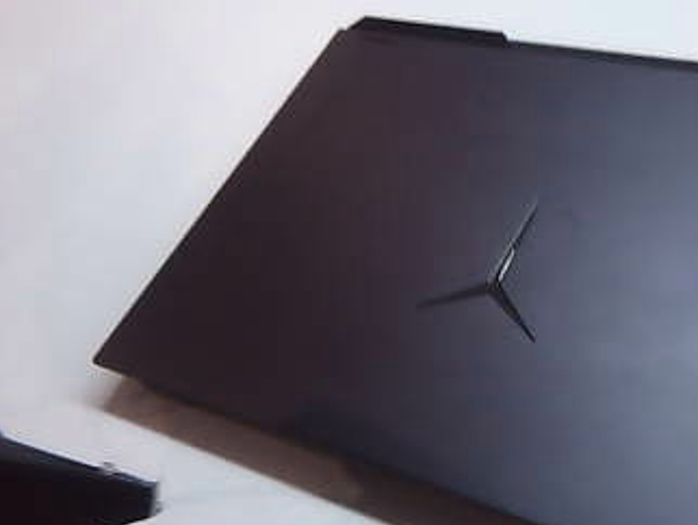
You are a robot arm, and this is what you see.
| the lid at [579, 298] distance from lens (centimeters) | 42 |
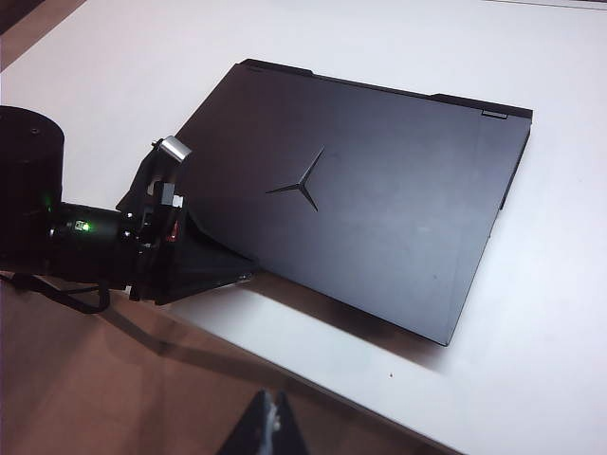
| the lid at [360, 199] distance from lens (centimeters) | 41 |
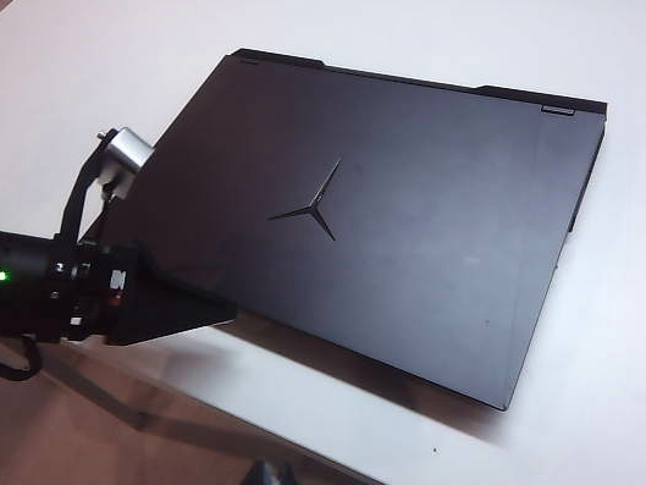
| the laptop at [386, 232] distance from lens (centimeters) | 41 |
